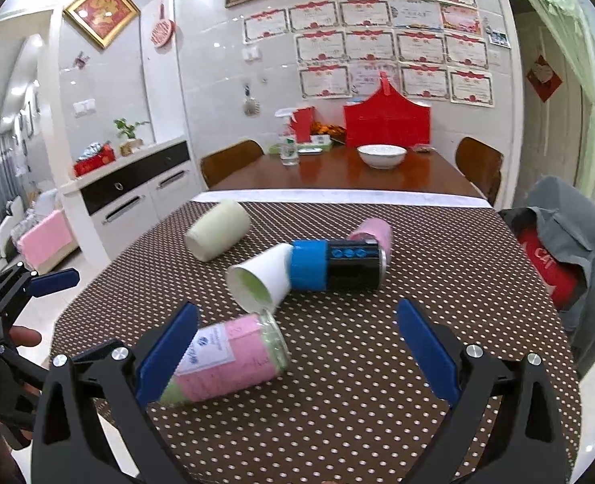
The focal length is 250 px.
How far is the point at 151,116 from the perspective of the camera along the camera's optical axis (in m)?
1.482

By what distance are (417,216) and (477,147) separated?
74.6 centimetres

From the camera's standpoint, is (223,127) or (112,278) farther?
(223,127)

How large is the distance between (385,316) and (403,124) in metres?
1.017

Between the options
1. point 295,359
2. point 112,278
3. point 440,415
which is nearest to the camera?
point 440,415

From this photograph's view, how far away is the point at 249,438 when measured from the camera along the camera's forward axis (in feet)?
0.554

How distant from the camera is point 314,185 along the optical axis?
0.683 meters

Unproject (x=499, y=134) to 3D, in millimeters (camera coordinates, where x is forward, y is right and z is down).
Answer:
(963, 1161, -597)

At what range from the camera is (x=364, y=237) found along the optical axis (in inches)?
12.70

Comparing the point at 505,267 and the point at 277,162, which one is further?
the point at 277,162

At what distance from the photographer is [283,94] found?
1233 millimetres

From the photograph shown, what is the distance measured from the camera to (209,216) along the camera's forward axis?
41.3 centimetres

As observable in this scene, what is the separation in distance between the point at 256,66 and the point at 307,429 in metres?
1.569

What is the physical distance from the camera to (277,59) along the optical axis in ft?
3.685

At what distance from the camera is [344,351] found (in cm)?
24.7

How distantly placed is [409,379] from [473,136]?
1.404m

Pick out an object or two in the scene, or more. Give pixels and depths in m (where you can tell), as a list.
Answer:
- pink cup (371, 232): 0.330 m
- white bowl (381, 155)
- red bag (387, 118): 0.988 m

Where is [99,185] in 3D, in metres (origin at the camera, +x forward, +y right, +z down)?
(0.931, -1.000, -0.273)
